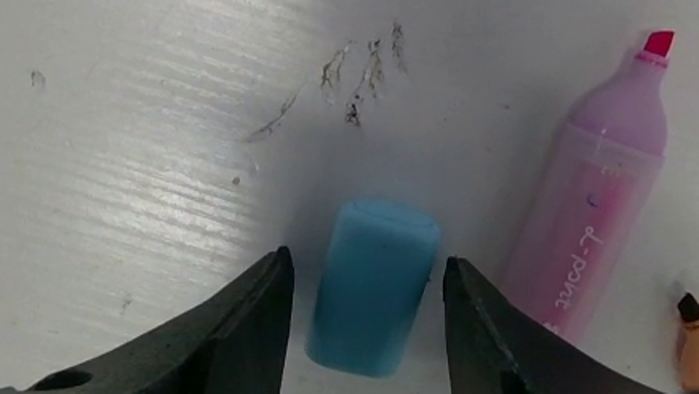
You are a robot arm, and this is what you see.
What camera-frame translation would place the blue cap near [383, 250] exactly where the pink pen near [610, 151] is (left/right, up/down, forward/back)? Measure in meters. Round it. Count left and up and forward as positive. Return JSON.
Answer: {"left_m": -0.05, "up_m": 0.02, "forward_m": 0.00}
Does the blue cap near [383, 250] have a width above 0.041 metres? Return JSON.
Answer: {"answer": false}
